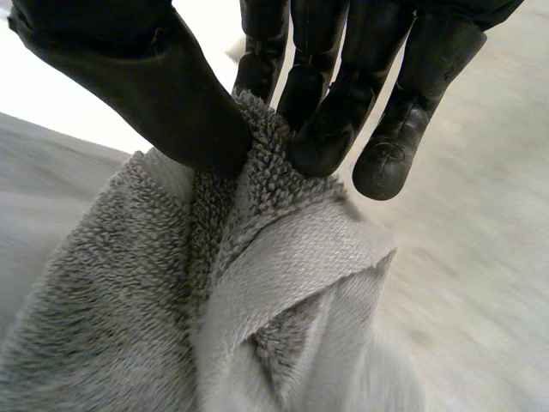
1. Along the viewing direction, how far away is the point at (437, 166)? Roughly is fine.
Approximately 23 inches
2. Which has the larger depth value, the point at (542, 156) or the point at (401, 245)?
The point at (401, 245)
3. Is distance camera to the point at (475, 193) smaller than 30 inches?
Yes
4. Say whether the point at (407, 187) is located less than 10 inches from the camera that shot this.
No
5. please estimate depth for the point at (409, 324)
Roughly is fine.
Approximately 23 inches
6. How far back from the lens is the point at (534, 51)? Roughly is fine.
Approximately 20 inches
